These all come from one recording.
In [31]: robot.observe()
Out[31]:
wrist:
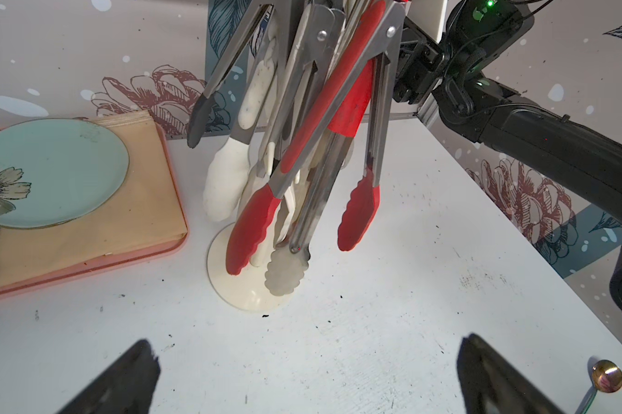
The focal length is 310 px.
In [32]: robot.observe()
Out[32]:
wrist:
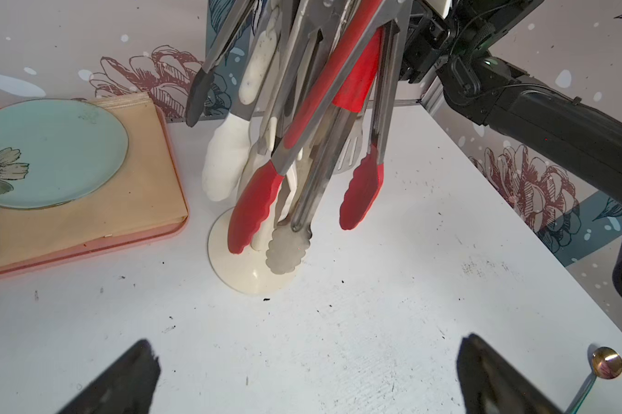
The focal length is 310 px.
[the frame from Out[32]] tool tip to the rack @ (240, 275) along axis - 263 mm
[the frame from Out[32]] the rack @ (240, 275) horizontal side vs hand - Left
